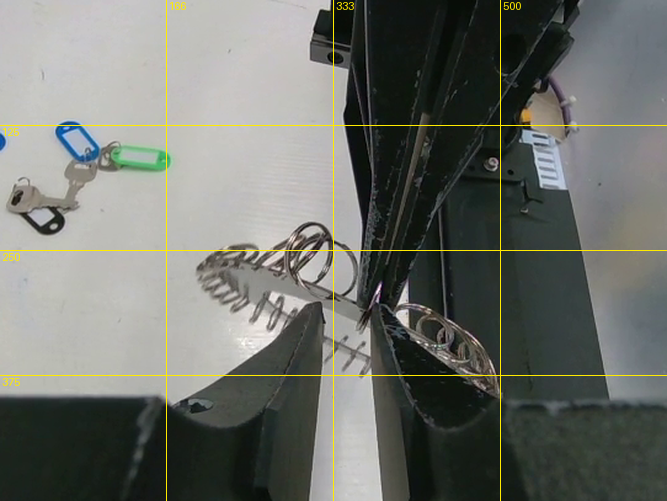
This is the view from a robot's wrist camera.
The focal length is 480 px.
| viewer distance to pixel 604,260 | 17.5 inches |
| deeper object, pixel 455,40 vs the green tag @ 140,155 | the green tag @ 140,155 |
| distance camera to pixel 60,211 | 15.8 inches |
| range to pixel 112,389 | 13.6 inches |
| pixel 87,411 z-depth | 1.3 inches |
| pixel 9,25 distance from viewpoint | 18.8 inches |
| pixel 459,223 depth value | 17.4 inches |
